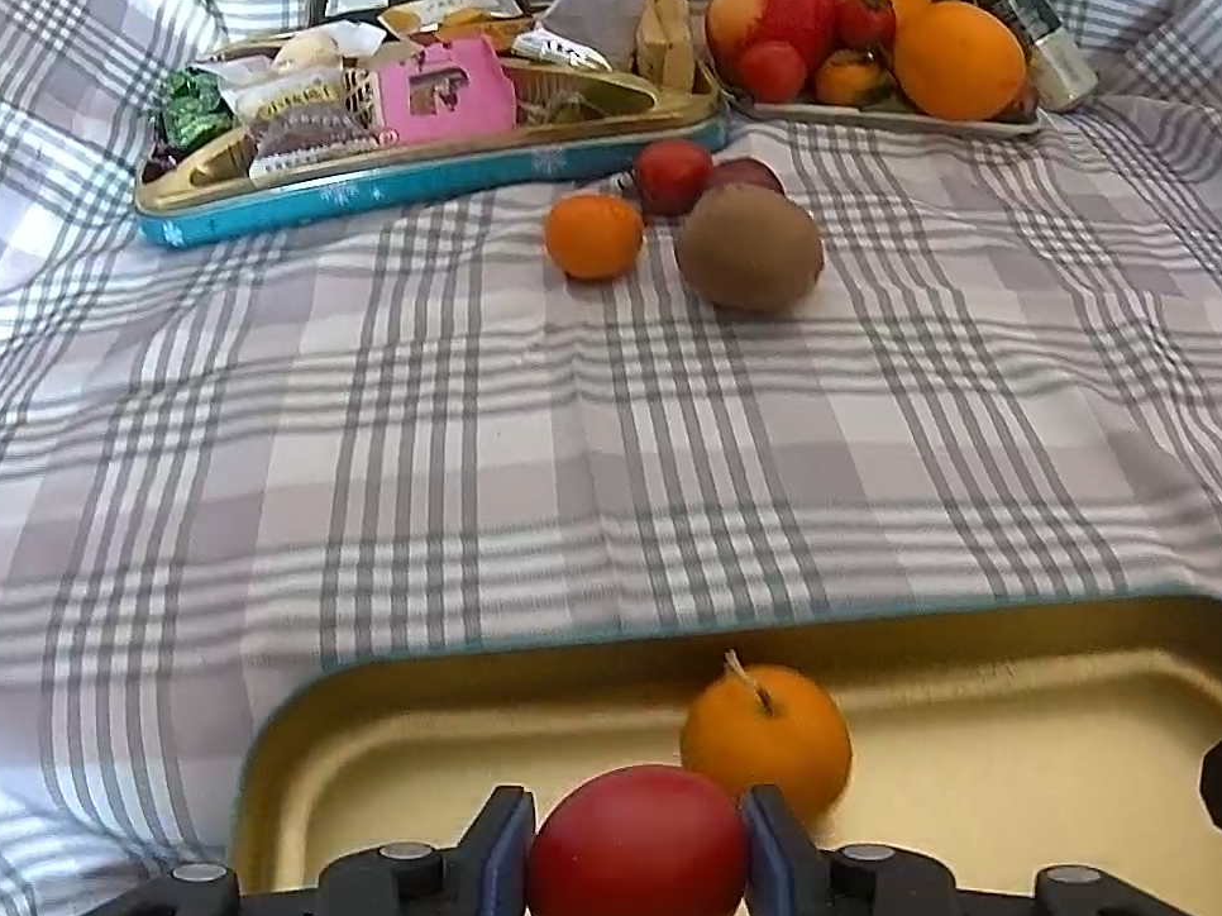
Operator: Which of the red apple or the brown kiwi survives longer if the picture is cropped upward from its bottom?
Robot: the red apple
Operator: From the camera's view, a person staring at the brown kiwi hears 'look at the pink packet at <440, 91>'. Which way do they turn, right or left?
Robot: left
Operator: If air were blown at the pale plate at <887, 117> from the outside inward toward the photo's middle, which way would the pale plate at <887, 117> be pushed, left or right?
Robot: left
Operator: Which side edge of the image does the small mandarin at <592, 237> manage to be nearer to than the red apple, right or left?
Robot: left
